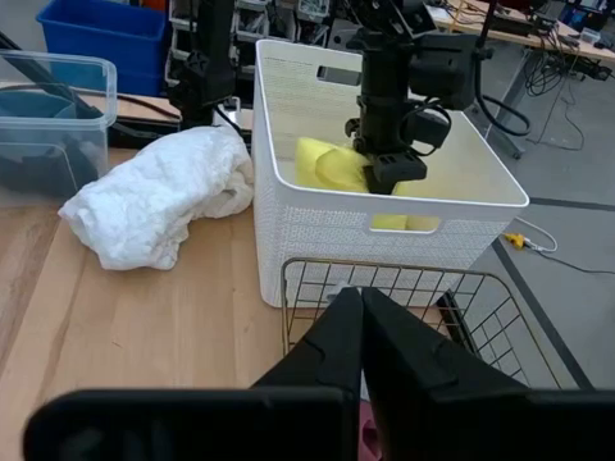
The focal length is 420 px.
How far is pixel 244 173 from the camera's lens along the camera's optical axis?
2.129ft

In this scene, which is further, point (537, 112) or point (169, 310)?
point (537, 112)

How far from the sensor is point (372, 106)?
0.488 meters

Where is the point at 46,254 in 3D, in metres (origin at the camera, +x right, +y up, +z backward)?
(-0.340, -0.031, -0.543)

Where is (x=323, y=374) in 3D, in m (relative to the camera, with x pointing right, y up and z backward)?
(0.002, -0.021, -0.061)

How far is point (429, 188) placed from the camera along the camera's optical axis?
2.147 ft

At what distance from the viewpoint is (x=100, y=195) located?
52.9 centimetres

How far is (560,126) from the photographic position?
3.754 m

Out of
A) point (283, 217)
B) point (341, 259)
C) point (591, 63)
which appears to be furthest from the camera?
point (591, 63)

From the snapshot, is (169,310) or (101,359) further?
(169,310)

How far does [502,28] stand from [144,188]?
8.378 feet

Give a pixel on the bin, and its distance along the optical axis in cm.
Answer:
[354,241], 45.9 cm

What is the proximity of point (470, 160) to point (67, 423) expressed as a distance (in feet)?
1.963

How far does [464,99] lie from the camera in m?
0.438

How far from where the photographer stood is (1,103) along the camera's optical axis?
0.536 meters

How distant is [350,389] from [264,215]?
0.464m

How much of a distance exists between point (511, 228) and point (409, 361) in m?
2.568

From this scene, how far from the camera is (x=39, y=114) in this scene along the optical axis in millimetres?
557
